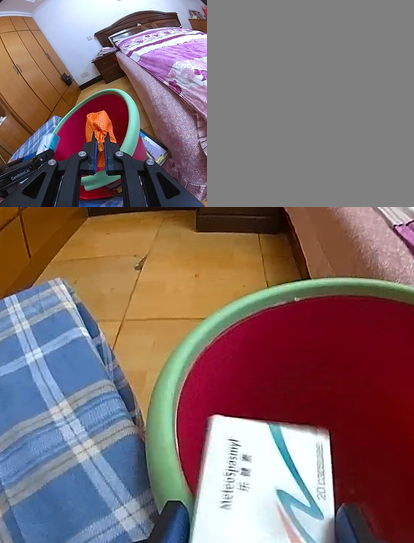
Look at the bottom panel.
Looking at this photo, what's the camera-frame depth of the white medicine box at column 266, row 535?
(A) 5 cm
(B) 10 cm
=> B
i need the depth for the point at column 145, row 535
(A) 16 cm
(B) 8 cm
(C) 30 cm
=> A
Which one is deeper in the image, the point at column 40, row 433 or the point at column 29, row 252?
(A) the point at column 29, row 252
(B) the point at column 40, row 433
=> A
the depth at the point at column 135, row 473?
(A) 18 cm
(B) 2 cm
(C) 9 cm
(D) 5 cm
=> A
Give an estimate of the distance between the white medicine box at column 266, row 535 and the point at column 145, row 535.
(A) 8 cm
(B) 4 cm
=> A
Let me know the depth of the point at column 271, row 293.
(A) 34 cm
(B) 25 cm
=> B
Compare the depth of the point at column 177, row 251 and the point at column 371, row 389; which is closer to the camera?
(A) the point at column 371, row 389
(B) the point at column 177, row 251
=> A
